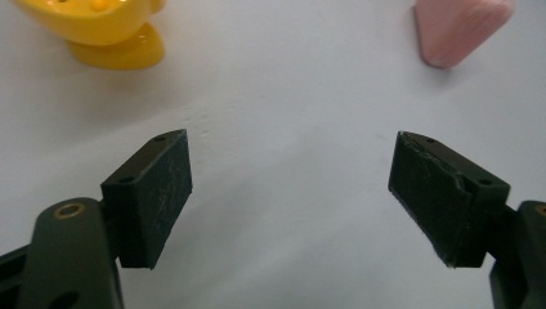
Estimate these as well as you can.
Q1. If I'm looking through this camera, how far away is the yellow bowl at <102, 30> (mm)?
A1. 116 mm.

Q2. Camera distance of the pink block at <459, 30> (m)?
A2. 0.182 m.

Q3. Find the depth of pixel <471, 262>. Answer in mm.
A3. 76 mm.

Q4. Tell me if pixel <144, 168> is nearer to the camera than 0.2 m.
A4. Yes.

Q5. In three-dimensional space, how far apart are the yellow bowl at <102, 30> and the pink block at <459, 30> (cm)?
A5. 20.6 cm.

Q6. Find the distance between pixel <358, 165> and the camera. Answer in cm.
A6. 16.2 cm.

